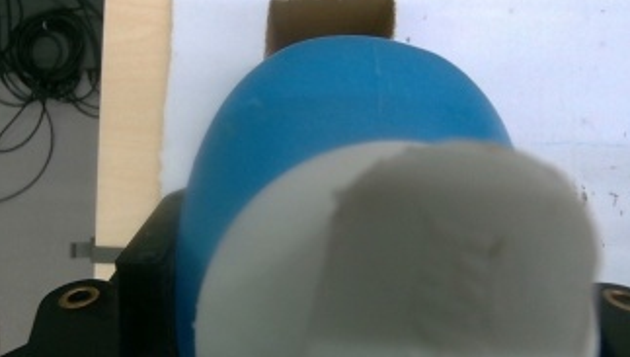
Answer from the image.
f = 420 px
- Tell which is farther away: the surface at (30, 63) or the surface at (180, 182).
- the surface at (30, 63)
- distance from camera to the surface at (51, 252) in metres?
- roughly 1.22 m
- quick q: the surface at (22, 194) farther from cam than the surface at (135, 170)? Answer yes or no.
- yes
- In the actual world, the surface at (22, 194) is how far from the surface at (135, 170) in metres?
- roughly 0.99 m
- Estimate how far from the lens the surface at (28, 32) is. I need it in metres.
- roughly 1.21 m
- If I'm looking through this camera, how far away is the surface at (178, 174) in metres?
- roughly 0.49 m
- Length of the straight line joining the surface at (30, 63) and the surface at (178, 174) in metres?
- roughly 1.05 m
